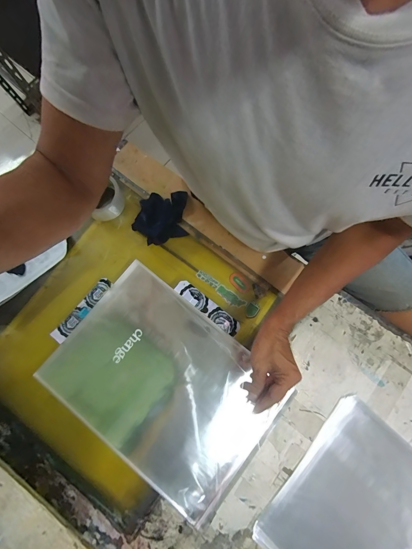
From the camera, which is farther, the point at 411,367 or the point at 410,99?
the point at 411,367

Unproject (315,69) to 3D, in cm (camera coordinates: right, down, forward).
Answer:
(6.6, -12.3, 15.3)

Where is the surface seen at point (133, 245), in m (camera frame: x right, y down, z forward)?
(-0.169, -0.068, 0.596)

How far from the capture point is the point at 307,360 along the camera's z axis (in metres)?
0.518

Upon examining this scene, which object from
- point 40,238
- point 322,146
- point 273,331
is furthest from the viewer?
point 273,331

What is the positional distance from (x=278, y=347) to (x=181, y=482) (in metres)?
0.328

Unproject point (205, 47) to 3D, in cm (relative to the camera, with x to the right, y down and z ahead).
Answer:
(-0.1, -16.1, 18.1)

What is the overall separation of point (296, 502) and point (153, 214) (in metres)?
0.614

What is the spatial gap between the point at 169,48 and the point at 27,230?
0.196 meters

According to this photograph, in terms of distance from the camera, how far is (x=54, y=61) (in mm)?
227

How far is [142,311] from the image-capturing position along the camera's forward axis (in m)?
0.536

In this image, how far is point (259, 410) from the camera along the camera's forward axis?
15.26 inches

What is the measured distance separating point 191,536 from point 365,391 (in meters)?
0.417

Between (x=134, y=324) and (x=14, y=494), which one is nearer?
(x=14, y=494)

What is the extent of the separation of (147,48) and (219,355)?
468 mm

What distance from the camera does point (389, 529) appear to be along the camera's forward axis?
18.19 inches

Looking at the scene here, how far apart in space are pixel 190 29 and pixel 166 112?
76 mm

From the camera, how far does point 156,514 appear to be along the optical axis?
18.20 inches

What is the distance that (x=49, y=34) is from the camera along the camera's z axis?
0.215 meters

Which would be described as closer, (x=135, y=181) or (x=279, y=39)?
(x=279, y=39)

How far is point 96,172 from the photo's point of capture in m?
0.295

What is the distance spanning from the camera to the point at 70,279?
0.588 m

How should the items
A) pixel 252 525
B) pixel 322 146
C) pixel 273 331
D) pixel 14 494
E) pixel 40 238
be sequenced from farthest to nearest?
pixel 252 525
pixel 273 331
pixel 40 238
pixel 322 146
pixel 14 494
